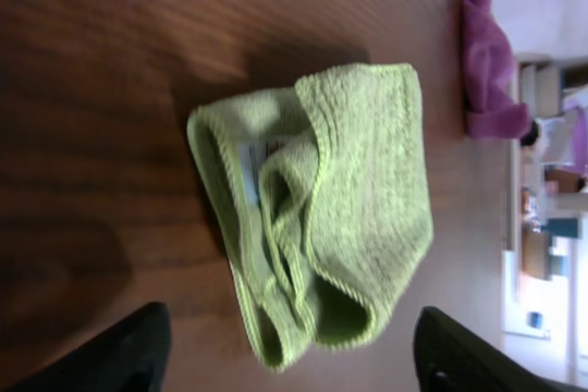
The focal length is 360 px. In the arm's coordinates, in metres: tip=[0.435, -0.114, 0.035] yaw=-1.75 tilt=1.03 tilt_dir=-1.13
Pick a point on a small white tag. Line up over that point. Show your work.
Small white tag: pixel (255, 150)
Where the gripper would land: (179, 298)
Offset right in the image ≈ 0.009 m
Offset up in the image ≈ 0.050 m
Image right, in the arm's axes = (cos(yaw), sin(yaw)) = (cos(-1.75), sin(-1.75)) = (-0.178, -0.984)
Image up, in the arm's axes = (-sin(yaw), cos(yaw)) = (0.984, -0.178)
Move = offset right · image right + offset up · image up = 0.009 · (-0.178, -0.984) + 0.050 · (0.984, -0.178) = (0.048, -0.018) m
New position = tip + move = (0.435, -0.114) + (0.048, -0.018) = (0.483, -0.132) m
Distance to move = √(0.048² + (-0.018)²) = 0.051 m
Lined up to begin with (within 0.02 m)? 0.051 ≥ 0.02, so no
